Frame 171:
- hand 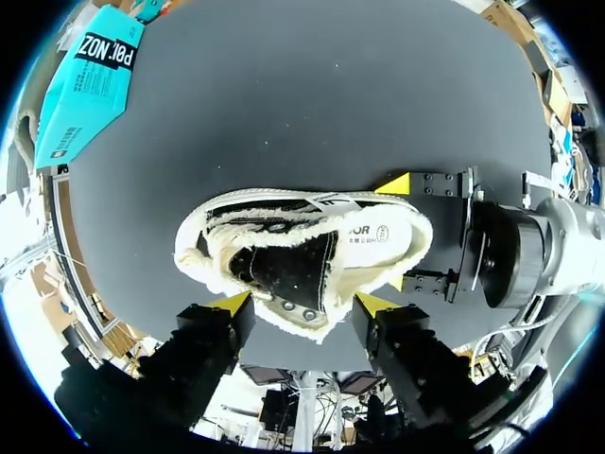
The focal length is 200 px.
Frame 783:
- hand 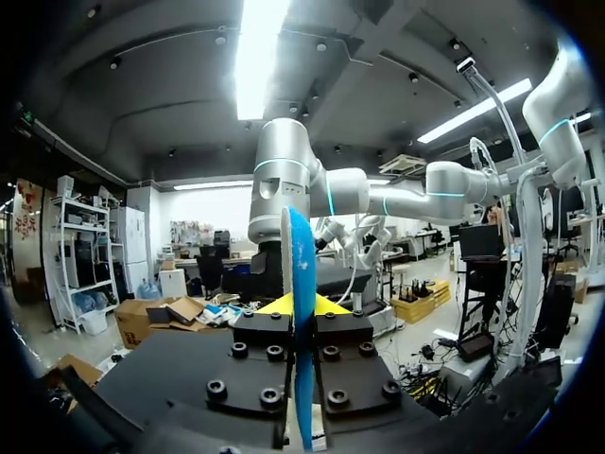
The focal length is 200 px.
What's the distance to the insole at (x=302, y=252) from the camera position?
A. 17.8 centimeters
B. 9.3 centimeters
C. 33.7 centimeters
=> B. 9.3 centimeters
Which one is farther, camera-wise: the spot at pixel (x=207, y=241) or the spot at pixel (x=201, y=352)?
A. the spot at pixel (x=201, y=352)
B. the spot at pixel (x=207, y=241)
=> B. the spot at pixel (x=207, y=241)
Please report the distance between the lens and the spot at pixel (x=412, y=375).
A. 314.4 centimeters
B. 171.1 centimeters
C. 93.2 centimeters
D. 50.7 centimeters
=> C. 93.2 centimeters
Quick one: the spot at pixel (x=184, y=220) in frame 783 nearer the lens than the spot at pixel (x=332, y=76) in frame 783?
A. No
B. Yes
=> A. No
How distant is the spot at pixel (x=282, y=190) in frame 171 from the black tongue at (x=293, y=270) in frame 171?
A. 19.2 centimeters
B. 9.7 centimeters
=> B. 9.7 centimeters
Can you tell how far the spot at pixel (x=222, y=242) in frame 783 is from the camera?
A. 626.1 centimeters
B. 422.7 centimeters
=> B. 422.7 centimeters
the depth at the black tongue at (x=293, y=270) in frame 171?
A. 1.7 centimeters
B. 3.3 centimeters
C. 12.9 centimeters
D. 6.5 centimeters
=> C. 12.9 centimeters
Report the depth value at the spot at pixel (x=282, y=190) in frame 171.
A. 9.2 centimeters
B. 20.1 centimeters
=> B. 20.1 centimeters
